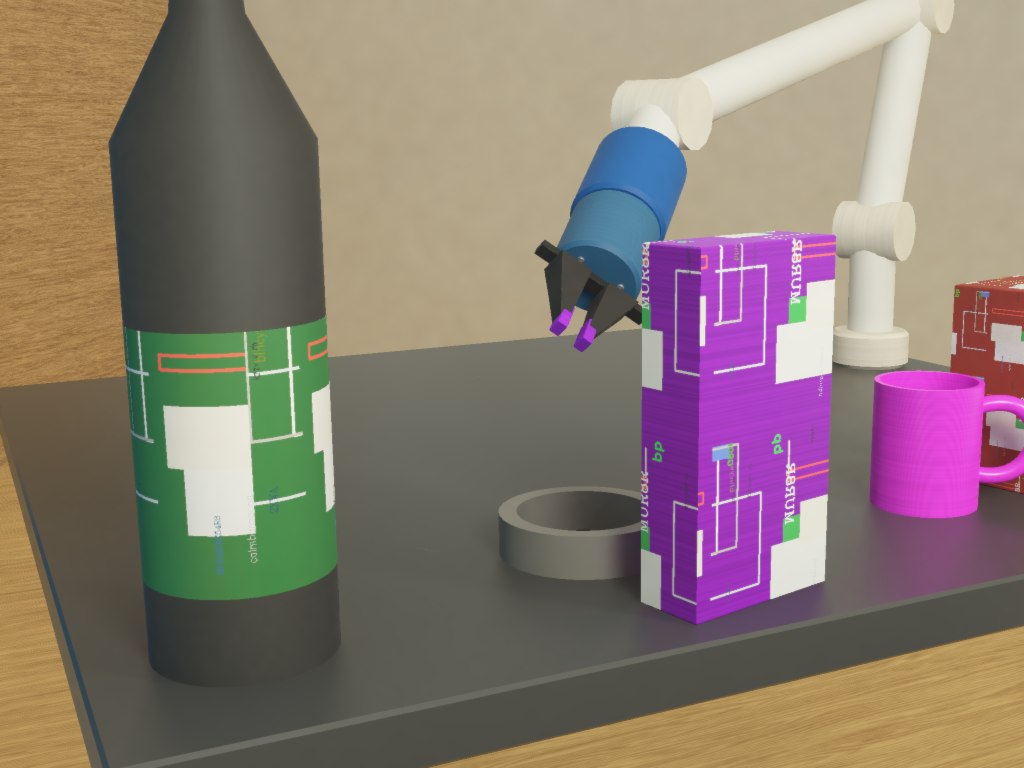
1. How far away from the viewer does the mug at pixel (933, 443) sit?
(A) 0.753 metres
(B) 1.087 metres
A
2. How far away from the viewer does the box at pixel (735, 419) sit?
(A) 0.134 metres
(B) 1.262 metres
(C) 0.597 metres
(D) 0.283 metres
C
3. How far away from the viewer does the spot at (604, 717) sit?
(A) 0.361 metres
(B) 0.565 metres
B
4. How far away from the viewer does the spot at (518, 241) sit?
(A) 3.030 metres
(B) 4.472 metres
B
